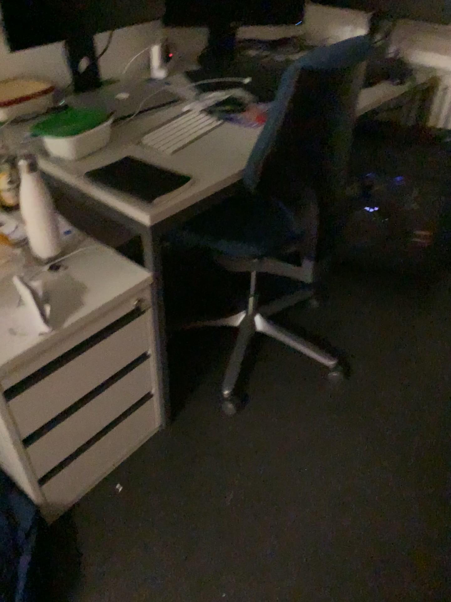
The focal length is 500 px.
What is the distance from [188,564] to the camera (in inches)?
49.5

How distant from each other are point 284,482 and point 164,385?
440 millimetres

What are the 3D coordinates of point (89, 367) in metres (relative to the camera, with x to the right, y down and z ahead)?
(-0.32, 0.17, 1.17)

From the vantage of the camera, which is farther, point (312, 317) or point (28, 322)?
point (312, 317)

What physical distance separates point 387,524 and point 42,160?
1307 millimetres

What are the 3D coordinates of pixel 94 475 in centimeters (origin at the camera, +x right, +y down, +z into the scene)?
(-36, 50, 139)

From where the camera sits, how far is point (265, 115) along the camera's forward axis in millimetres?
1441

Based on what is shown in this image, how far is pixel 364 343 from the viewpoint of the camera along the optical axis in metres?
1.88

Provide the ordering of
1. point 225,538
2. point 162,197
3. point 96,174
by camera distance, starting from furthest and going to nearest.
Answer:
point 225,538
point 96,174
point 162,197

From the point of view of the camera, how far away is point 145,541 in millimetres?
1301

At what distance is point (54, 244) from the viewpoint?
115 cm

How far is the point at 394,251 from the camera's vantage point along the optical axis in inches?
86.7

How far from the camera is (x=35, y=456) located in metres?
1.19

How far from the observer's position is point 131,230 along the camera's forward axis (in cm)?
119

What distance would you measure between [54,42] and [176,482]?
1.38 metres

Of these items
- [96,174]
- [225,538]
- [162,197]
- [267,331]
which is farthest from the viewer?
[267,331]

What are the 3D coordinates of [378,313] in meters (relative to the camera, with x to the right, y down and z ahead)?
(0.62, 0.07, 2.02)

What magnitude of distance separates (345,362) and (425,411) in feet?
1.00

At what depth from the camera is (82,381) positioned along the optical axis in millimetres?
1176

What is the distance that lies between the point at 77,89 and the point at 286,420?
48.5 inches

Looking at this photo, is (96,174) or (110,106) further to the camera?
(110,106)

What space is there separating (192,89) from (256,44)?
0.68 meters

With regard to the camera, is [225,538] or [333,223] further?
[333,223]
